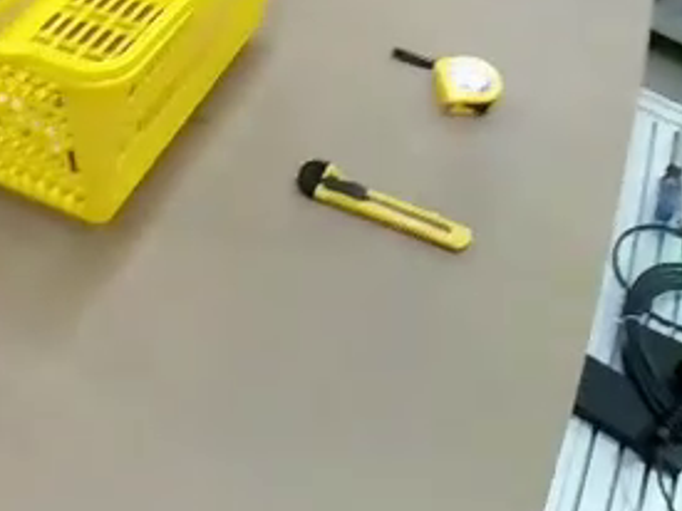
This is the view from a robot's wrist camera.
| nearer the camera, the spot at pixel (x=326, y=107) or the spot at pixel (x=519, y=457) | the spot at pixel (x=519, y=457) |
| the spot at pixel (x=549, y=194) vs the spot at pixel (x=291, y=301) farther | the spot at pixel (x=549, y=194) |
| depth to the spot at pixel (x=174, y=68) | 0.611 m |
